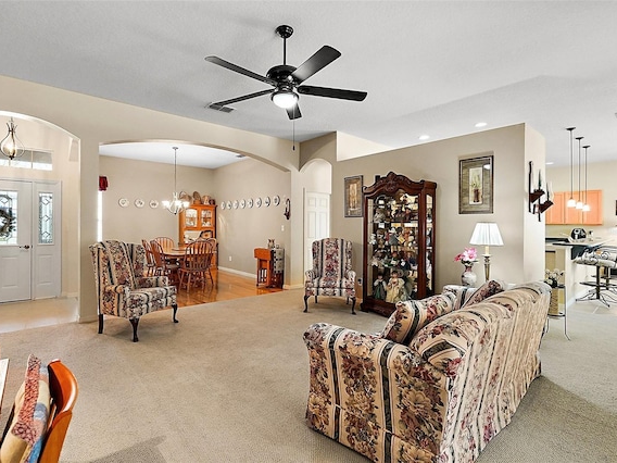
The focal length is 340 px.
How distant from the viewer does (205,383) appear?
2.71m

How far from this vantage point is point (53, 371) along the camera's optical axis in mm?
868

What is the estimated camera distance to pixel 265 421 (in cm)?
221

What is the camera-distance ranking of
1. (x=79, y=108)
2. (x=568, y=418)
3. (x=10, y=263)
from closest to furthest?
(x=568, y=418)
(x=79, y=108)
(x=10, y=263)

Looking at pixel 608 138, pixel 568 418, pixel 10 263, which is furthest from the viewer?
pixel 608 138

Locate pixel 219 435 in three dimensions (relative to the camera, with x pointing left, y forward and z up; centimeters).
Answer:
(55, 206, -126)

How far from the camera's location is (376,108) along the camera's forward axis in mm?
4745

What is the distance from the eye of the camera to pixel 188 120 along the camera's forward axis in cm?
521

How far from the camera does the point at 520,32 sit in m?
2.90

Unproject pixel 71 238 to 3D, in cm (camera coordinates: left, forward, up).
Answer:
(425, 586, -13)

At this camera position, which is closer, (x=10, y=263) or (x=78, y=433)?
(x=78, y=433)

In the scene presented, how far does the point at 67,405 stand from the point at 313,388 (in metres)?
1.67

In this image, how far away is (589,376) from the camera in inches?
117

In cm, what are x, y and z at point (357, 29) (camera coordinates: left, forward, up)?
(-42, 287, 172)

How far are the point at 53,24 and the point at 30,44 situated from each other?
0.55 metres

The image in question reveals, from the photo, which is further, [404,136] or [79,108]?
[404,136]

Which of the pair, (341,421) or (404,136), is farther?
(404,136)

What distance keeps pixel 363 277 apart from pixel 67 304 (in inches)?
187

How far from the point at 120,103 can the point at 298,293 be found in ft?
13.5

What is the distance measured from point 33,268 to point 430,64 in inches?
263

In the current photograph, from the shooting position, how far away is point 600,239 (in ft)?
27.0

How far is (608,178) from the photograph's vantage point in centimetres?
840

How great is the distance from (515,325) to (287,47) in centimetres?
290
